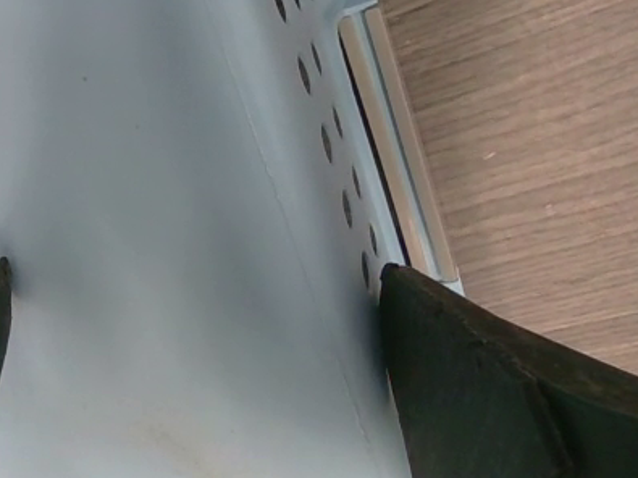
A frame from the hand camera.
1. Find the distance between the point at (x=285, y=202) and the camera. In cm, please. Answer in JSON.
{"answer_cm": 12.4}
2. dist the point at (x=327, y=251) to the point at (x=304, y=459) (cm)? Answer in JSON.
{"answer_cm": 4.4}
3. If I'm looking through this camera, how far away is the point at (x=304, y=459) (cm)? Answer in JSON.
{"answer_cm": 14.4}
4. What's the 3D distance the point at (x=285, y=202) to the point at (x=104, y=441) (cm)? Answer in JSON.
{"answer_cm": 6.8}
